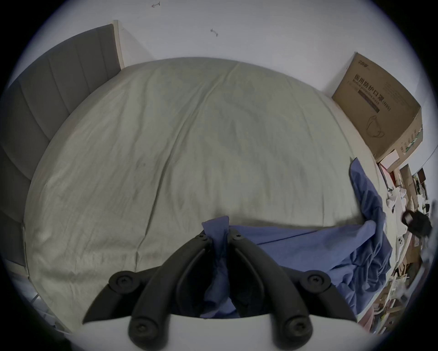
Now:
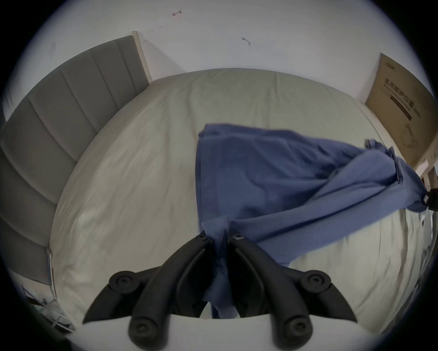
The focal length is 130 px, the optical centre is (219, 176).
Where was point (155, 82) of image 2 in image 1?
[126, 68]
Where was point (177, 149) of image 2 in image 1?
[124, 117]
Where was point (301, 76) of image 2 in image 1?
[266, 68]
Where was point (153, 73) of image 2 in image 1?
[126, 60]
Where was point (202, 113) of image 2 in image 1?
[153, 91]
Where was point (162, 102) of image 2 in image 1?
[125, 85]
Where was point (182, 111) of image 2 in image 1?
[137, 91]
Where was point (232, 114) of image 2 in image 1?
[177, 91]
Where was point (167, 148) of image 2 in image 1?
[117, 117]
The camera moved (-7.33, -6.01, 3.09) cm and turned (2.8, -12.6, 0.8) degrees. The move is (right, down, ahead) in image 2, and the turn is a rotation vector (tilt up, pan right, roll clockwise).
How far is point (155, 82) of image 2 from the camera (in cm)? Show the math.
Same point in image 1: (126, 68)
Lens distortion: too large to triangulate
Depth by eye ≈ 55.9 cm
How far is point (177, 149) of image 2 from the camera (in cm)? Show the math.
Same point in image 1: (124, 117)
Lens distortion: too large to triangulate
Depth by eye ≈ 21.1 cm
